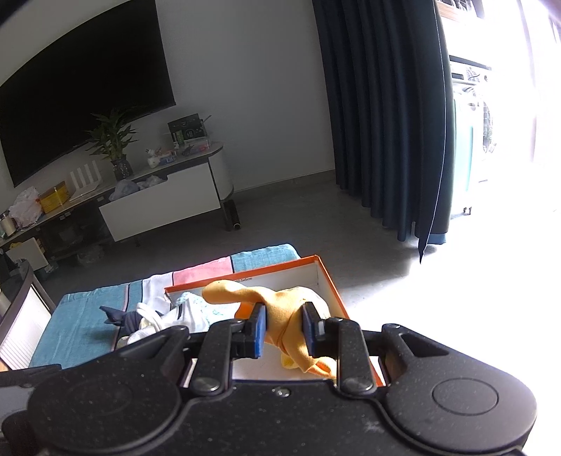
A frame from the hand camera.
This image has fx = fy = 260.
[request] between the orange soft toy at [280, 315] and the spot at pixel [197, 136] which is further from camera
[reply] The spot at pixel [197, 136].
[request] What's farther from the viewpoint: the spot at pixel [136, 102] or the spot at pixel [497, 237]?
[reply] The spot at pixel [136, 102].
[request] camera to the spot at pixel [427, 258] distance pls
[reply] 0.928 m.
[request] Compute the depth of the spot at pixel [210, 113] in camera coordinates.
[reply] 1.325 m.
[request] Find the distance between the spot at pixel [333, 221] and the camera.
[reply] 1.272 m.
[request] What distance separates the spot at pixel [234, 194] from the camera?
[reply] 1.626 m.
